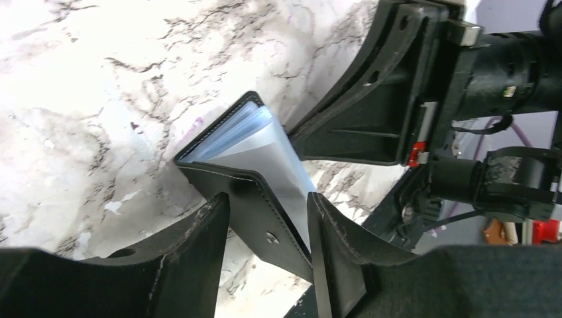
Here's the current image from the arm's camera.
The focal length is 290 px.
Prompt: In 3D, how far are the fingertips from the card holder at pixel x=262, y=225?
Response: 0.024 metres

